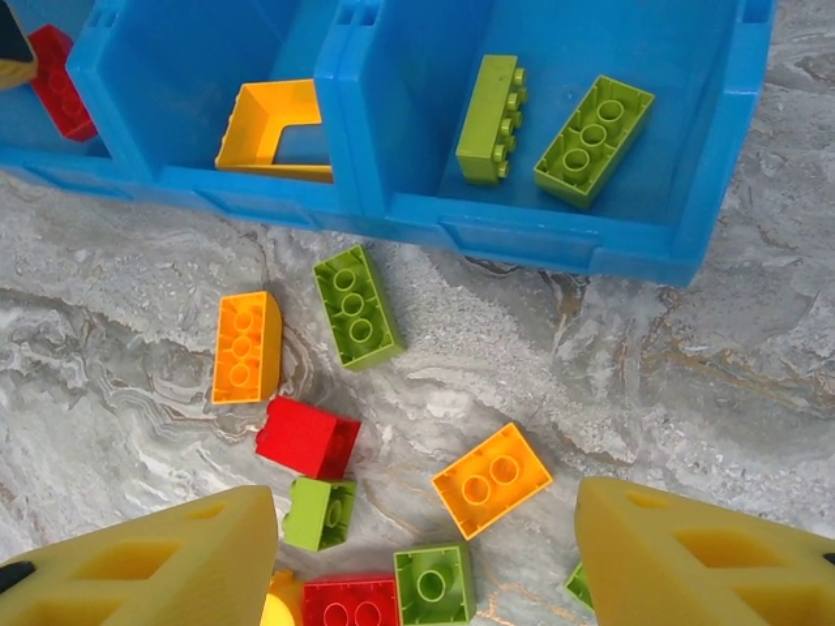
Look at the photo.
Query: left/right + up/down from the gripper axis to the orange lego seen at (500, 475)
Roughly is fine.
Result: 1 inch to the right, 4 inches down
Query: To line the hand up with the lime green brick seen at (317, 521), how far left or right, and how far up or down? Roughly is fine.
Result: 2 inches to the left, 5 inches down
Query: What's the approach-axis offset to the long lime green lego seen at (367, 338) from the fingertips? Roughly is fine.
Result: 7 inches
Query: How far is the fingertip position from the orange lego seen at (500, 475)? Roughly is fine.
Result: 6 inches
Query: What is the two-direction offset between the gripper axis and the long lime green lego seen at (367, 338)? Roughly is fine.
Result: 1 inch to the left, 2 inches down
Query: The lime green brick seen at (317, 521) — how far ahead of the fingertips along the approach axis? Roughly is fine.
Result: 4 inches
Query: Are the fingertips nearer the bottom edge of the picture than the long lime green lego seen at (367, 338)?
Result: yes
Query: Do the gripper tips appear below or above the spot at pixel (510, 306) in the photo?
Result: below
